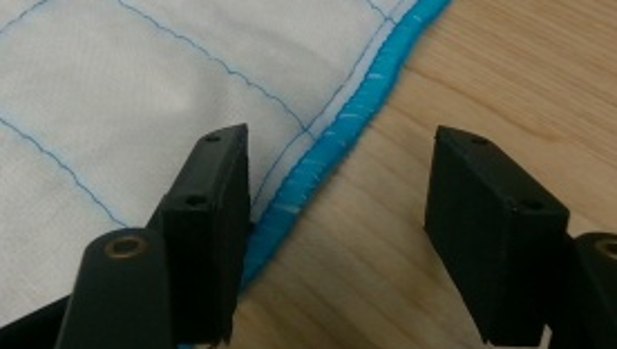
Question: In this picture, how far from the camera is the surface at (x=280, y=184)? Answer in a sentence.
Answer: The surface at (x=280, y=184) is at a depth of 11.7 cm.

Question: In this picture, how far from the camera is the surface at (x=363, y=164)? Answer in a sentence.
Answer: The surface at (x=363, y=164) is at a depth of 12.0 cm.

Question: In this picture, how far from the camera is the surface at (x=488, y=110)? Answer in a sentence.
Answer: The surface at (x=488, y=110) is at a depth of 12.9 cm.

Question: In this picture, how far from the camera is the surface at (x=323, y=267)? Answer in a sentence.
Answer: The surface at (x=323, y=267) is at a depth of 10.9 cm.

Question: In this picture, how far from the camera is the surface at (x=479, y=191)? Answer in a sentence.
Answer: The surface at (x=479, y=191) is at a depth of 7.6 cm.

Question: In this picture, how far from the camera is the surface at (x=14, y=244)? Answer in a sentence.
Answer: The surface at (x=14, y=244) is at a depth of 10.7 cm.

